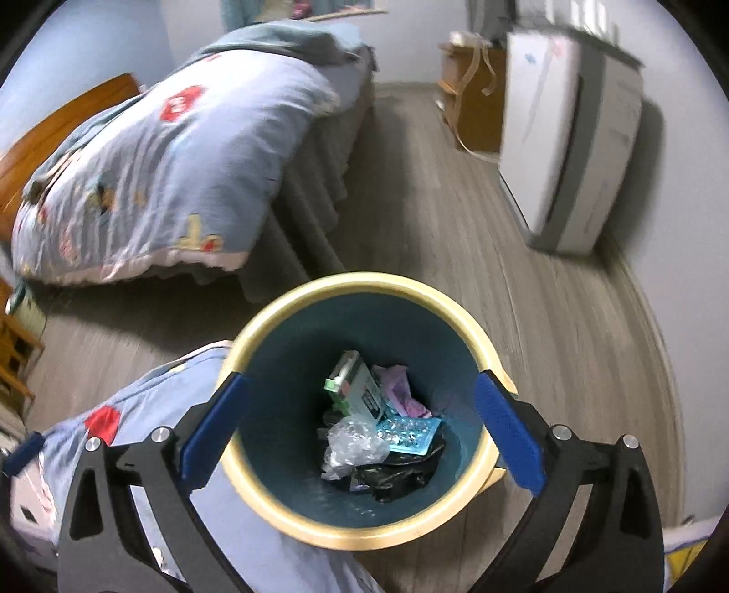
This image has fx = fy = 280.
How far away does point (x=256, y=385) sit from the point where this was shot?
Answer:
Around 27.5 cm.
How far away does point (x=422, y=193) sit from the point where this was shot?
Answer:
Around 86.3 cm.
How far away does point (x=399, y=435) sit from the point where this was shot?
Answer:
Around 36.0 cm.
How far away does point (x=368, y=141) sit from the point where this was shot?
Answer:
Around 121.0 cm.
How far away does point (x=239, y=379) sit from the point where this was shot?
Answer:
Around 10.1 cm.
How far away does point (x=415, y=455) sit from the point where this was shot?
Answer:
Around 32.0 cm.
